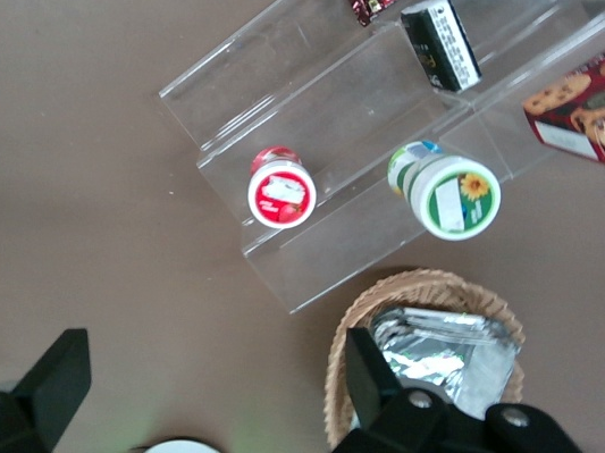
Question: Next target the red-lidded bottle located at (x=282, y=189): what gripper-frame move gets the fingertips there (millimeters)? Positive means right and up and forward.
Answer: 37, 21, 203

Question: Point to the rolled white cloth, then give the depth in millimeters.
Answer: Rolled white cloth not visible.

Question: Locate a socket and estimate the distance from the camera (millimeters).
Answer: No socket in view.

